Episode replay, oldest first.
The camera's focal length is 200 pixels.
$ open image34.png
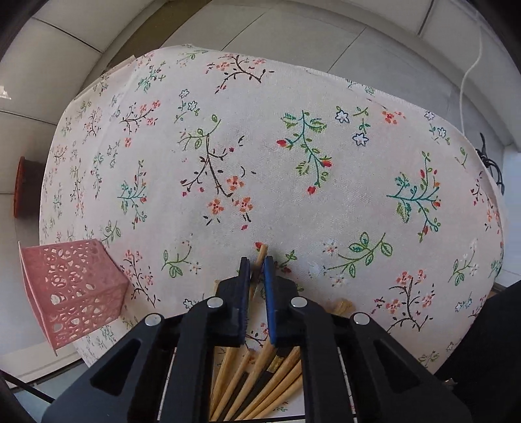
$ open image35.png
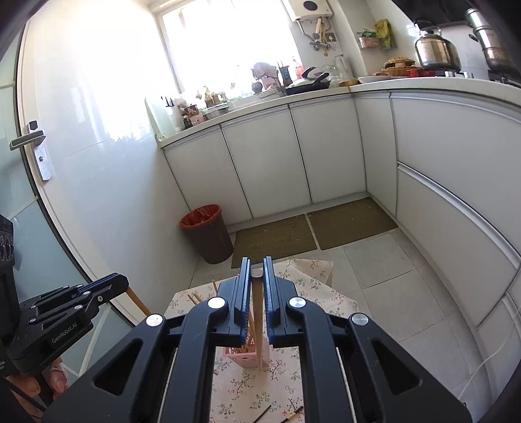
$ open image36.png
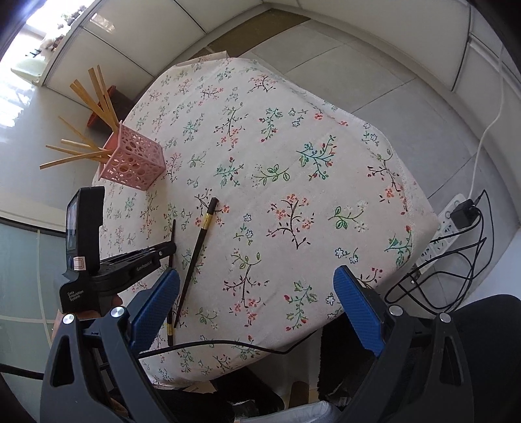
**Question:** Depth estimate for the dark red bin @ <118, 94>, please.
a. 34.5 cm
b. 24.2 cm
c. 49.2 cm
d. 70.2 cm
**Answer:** d. 70.2 cm

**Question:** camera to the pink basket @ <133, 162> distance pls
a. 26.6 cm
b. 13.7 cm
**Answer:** a. 26.6 cm

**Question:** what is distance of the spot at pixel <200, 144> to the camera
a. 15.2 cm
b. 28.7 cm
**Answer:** b. 28.7 cm

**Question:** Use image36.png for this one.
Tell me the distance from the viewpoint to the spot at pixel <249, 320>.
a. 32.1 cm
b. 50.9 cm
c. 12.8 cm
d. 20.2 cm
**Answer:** d. 20.2 cm

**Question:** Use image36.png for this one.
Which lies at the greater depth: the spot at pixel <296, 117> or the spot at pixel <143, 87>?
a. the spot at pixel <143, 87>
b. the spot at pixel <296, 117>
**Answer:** a. the spot at pixel <143, 87>

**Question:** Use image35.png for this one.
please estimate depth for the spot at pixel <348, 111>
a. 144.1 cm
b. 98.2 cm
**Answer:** b. 98.2 cm

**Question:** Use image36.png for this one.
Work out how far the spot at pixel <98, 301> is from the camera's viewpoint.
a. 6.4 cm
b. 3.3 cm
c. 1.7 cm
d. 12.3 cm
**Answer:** d. 12.3 cm

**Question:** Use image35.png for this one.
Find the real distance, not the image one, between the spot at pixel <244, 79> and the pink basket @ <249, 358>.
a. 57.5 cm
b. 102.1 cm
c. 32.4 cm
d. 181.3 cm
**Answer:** d. 181.3 cm

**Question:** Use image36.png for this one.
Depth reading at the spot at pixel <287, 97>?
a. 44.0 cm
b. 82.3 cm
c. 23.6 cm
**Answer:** c. 23.6 cm

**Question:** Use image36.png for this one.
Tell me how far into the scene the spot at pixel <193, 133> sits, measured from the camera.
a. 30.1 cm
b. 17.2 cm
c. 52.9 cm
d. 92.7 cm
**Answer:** a. 30.1 cm

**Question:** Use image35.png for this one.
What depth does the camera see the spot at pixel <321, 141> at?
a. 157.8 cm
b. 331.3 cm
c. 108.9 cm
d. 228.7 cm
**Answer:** c. 108.9 cm

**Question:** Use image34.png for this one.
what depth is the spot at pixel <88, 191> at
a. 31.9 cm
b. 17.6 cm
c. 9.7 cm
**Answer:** b. 17.6 cm

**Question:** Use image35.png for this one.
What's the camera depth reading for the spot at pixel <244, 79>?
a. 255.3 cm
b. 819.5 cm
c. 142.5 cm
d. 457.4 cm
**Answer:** c. 142.5 cm

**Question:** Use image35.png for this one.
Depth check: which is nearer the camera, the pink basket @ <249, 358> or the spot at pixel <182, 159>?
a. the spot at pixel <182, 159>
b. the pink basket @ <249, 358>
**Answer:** b. the pink basket @ <249, 358>

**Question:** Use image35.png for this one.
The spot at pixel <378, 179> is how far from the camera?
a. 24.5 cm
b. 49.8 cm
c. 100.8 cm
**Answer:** c. 100.8 cm

